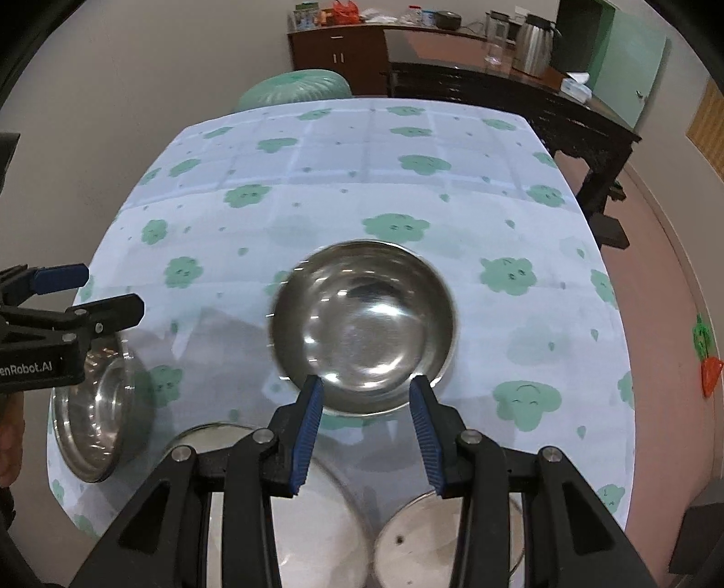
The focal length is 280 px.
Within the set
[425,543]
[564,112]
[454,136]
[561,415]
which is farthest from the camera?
[564,112]

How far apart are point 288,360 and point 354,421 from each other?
0.074 metres

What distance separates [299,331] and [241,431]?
0.277ft

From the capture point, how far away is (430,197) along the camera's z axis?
0.312m

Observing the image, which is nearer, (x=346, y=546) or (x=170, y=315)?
(x=346, y=546)

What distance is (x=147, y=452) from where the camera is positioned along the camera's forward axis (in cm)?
18.4

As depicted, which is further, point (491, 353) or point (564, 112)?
point (564, 112)

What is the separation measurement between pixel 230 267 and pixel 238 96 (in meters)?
1.528

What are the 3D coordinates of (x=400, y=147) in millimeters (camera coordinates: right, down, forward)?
(56, -215, 367)

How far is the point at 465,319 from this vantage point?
237 mm

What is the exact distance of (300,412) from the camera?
0.090 m

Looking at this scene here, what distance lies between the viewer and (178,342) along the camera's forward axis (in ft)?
0.792

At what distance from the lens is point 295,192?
329 mm

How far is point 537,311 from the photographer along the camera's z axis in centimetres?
23.5

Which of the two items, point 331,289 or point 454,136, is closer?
point 331,289

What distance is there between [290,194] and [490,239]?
24.3 centimetres

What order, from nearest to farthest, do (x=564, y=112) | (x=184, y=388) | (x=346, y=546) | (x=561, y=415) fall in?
(x=346, y=546) → (x=561, y=415) → (x=184, y=388) → (x=564, y=112)

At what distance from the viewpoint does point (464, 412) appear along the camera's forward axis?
0.200 m

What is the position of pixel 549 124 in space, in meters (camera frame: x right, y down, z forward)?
(0.601, -0.565, 0.630)

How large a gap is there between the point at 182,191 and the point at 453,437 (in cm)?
48.1

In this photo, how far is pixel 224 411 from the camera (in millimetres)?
209

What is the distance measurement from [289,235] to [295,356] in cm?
15.5

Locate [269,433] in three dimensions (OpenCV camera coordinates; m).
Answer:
(-0.029, 0.043, 0.075)
